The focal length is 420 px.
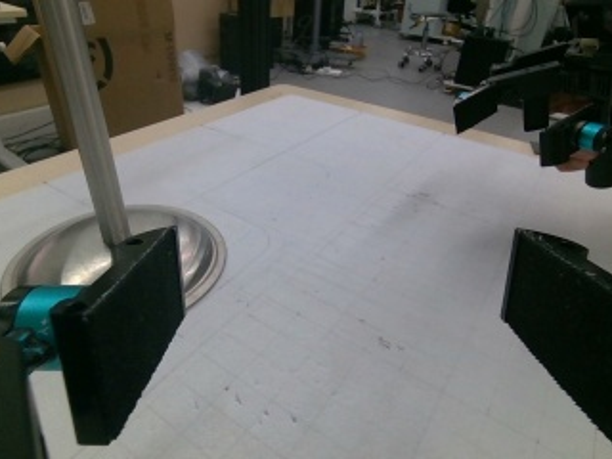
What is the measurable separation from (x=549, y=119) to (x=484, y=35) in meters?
3.11

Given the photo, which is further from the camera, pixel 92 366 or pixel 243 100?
pixel 243 100

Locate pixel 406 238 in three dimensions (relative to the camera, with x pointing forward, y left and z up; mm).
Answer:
(348, -84, -7)

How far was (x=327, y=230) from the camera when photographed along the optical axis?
1.147 feet

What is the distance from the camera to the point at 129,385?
0.245 feet

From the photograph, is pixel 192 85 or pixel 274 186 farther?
pixel 192 85

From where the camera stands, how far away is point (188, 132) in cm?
50.7

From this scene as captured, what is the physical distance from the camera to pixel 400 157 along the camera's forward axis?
483 mm

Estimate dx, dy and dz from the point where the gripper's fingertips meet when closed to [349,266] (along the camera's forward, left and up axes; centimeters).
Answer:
(19.7, -2.4, -2.0)

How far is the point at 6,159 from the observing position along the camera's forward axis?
1.67 metres

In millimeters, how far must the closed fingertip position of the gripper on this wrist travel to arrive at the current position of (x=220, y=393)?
141

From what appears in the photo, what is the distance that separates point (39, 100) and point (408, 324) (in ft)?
8.94

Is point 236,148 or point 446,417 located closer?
point 446,417

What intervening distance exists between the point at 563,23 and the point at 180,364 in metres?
4.13

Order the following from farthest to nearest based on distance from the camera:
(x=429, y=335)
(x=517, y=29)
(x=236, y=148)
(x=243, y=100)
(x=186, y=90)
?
(x=517, y=29) > (x=186, y=90) > (x=243, y=100) > (x=236, y=148) > (x=429, y=335)

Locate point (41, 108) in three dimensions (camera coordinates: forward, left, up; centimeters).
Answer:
(234.3, 151.3, 69.4)

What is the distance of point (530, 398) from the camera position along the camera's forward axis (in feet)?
0.74

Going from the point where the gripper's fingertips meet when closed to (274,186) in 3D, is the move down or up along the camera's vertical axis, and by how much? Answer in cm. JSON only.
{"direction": "up", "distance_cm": 5.0}

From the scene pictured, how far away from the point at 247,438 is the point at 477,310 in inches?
6.77

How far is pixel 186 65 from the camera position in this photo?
241.2 centimetres

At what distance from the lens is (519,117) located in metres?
2.76

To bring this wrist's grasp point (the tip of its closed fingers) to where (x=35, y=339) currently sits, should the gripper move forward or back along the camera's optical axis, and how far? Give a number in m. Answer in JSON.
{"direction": "back", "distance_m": 0.042}

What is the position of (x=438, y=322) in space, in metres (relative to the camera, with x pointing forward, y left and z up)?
(0.270, -0.086, -0.060)

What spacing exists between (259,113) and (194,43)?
286.4 cm

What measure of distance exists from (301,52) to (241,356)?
3590 mm

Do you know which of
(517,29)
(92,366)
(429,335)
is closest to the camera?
(92,366)

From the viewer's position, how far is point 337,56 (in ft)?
12.44
